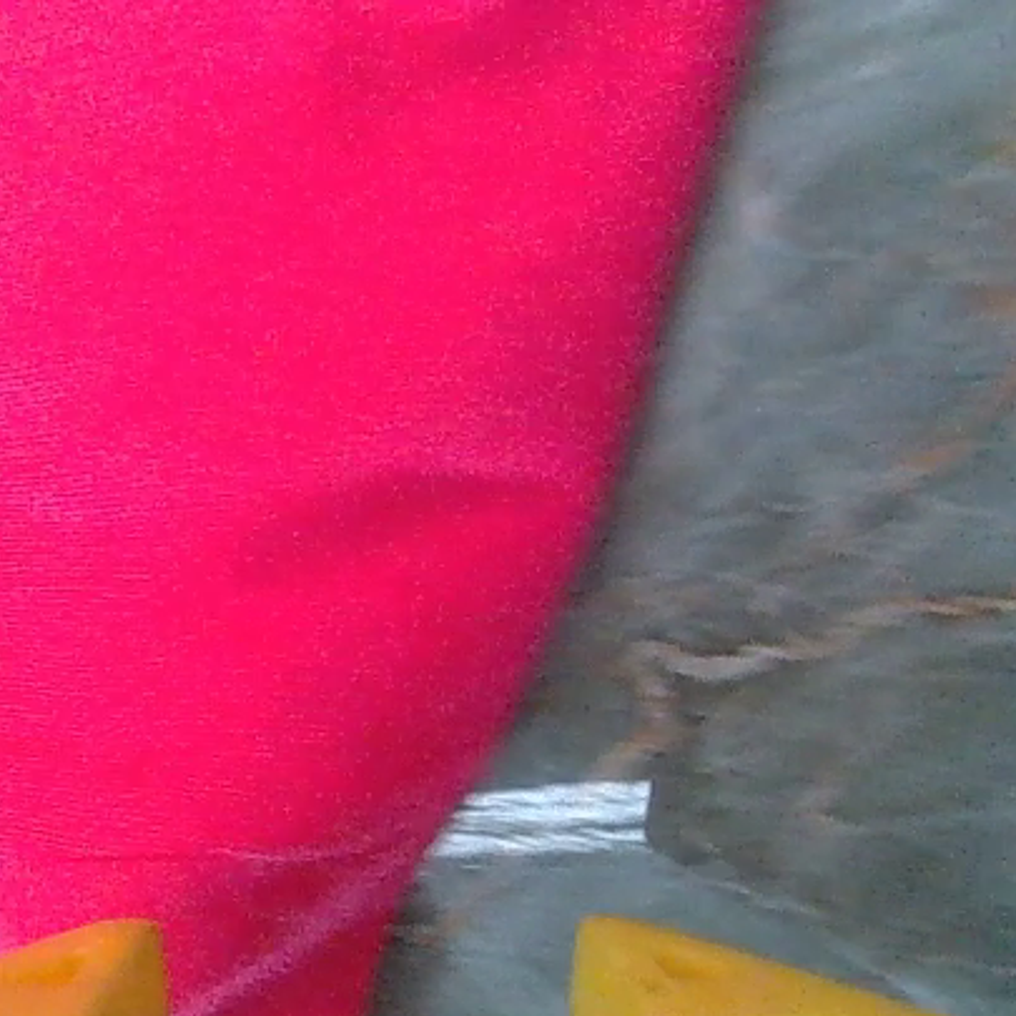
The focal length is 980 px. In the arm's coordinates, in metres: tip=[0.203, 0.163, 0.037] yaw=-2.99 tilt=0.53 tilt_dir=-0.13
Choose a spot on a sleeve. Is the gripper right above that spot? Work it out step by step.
Sleeve: at (181, 502)
Spot straight below the gripper: (473, 837)
Offset right in the image ~ -0.036 m
Offset up in the image ~ 0.037 m
Image right, in the arm's axes = (cos(yaw), sin(yaw)) = (cos(-2.99), sin(-2.99)) = (-0.989, -0.151)
Image up, in the arm's axes = (-sin(yaw), cos(yaw)) = (0.151, -0.989)
Move = offset right * image right + offset up * image up = -0.036 * (-0.989, -0.151) + 0.037 * (0.151, -0.989) = (0.041, -0.031) m
Target = tip + move = (0.203, 0.163) + (0.041, -0.031) = (0.244, 0.132) m
Distance to move = sqrt(0.041**2 + (-0.031)**2) = 0.051 m
Lined up (within 0.02 m)? 0.051 >= 0.02, so no
